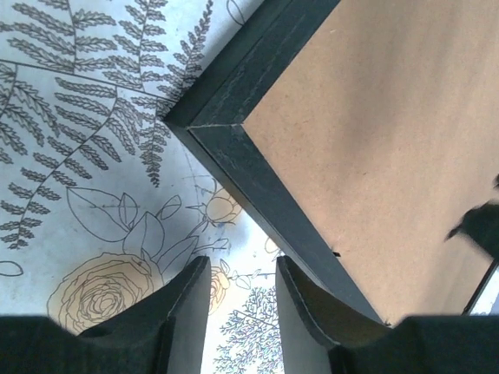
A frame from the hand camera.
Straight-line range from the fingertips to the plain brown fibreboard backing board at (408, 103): 12.6 centimetres.
